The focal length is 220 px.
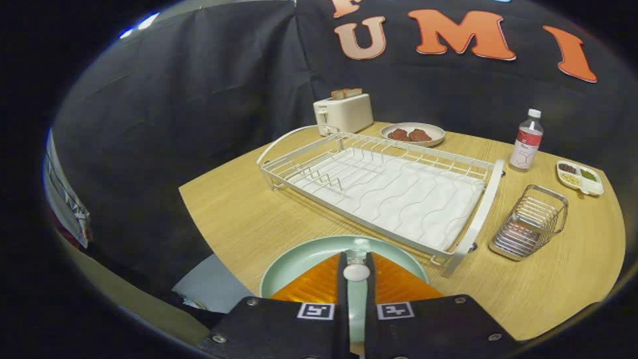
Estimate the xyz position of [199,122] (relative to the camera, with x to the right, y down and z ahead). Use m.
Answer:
(-0.594, -0.317, 0.912)

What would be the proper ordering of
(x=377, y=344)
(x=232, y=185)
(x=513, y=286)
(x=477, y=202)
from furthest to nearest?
1. (x=232, y=185)
2. (x=477, y=202)
3. (x=513, y=286)
4. (x=377, y=344)

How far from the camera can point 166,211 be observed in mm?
945

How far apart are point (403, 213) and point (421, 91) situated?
1.865ft

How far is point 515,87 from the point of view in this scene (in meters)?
0.384

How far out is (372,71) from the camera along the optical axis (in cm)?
75.4

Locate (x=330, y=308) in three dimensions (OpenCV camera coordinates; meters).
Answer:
(0.002, 0.059, 0.072)

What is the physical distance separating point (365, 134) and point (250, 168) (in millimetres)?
400

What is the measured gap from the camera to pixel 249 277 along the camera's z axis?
0.931 ft

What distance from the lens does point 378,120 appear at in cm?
85.7

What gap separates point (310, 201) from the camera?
43.3 centimetres

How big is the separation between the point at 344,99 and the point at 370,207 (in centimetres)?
44.9

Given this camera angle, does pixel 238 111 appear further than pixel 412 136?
Yes

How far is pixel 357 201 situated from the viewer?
40.8 cm

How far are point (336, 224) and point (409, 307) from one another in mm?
294

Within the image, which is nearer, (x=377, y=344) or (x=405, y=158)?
(x=377, y=344)

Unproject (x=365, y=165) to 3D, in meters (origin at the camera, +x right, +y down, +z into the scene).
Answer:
(0.112, -0.041, 0.519)

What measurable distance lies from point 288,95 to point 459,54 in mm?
869

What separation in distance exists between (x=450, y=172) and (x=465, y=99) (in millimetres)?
370

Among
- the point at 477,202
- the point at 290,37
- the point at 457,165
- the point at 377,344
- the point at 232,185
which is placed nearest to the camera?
the point at 377,344

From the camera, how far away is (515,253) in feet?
0.617

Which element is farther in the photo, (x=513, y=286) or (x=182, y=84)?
(x=182, y=84)

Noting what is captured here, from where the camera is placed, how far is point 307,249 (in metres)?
0.284
